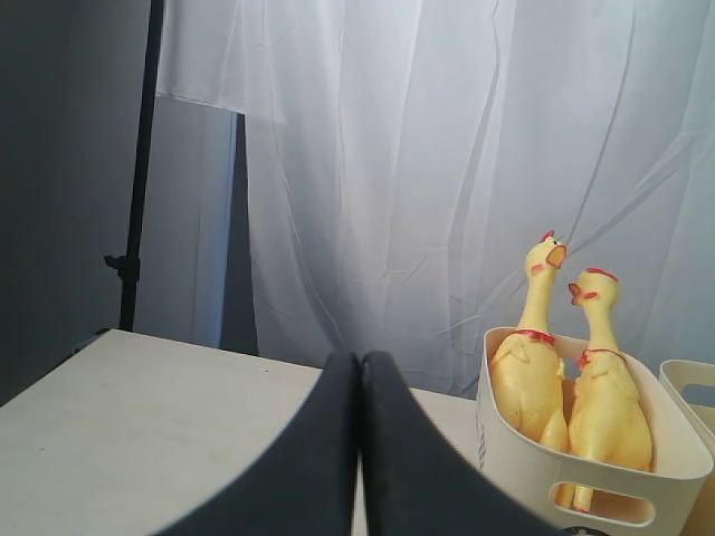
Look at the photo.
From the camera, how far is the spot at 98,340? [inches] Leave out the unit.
30.6
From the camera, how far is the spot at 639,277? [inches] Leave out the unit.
32.5
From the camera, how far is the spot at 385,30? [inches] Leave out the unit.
31.9
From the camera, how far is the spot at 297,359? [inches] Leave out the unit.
42.9
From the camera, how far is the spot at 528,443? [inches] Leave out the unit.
17.4
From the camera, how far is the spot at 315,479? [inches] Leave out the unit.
2.8
